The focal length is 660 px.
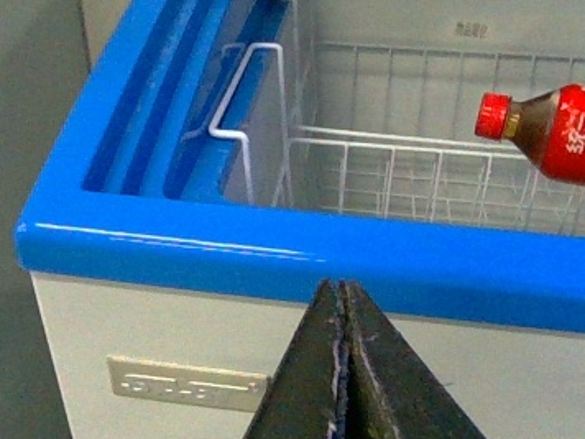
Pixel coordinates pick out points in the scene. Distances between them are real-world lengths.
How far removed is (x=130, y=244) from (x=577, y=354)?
0.17 m

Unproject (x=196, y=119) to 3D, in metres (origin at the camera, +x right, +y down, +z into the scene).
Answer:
(-0.050, -0.053, 0.340)

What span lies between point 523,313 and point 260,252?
9.4cm

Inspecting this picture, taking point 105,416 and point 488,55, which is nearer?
point 105,416

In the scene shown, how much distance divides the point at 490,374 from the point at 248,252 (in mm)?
105

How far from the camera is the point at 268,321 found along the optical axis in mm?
256

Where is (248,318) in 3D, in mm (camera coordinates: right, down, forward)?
(-17, 38, 257)

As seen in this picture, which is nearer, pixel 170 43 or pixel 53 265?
pixel 53 265

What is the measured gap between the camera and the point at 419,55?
28.72 inches

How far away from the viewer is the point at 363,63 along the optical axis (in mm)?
741

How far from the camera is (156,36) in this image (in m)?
0.33

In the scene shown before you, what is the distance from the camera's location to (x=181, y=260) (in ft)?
0.80

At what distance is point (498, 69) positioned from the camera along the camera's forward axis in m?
0.73

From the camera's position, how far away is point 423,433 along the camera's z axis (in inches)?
2.80

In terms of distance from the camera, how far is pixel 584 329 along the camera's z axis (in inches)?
9.19

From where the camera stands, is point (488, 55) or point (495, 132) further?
point (488, 55)

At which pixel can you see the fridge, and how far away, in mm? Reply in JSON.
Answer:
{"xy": [409, 265], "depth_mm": 231}

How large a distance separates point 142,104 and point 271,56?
6.52 inches
